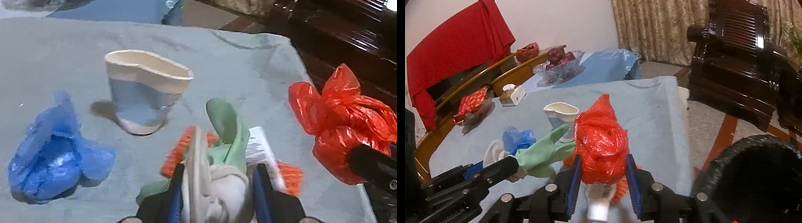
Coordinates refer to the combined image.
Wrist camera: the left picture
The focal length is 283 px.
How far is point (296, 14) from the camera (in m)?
1.25
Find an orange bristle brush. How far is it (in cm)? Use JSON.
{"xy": [175, 152], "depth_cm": 26.5}
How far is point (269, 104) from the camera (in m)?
0.38
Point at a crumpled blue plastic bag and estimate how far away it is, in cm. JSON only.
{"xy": [55, 159], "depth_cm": 19.9}
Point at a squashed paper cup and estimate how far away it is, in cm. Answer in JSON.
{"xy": [145, 89], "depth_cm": 26.5}
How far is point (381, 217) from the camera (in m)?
0.23
